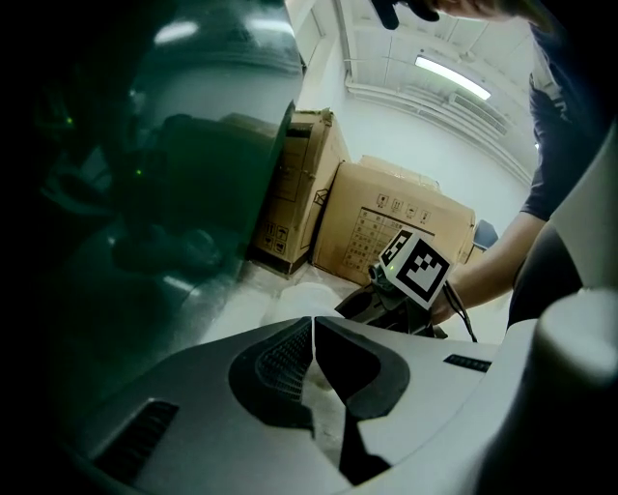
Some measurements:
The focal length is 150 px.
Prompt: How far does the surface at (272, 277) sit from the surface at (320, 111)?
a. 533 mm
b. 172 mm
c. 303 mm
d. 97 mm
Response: a.

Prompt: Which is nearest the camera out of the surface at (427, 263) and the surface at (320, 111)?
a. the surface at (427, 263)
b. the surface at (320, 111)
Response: a.

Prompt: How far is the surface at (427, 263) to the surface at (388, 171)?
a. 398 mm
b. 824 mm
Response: b.

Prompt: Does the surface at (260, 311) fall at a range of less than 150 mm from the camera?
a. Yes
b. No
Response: b.

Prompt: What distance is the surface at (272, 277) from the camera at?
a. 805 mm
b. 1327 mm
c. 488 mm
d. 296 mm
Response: c.

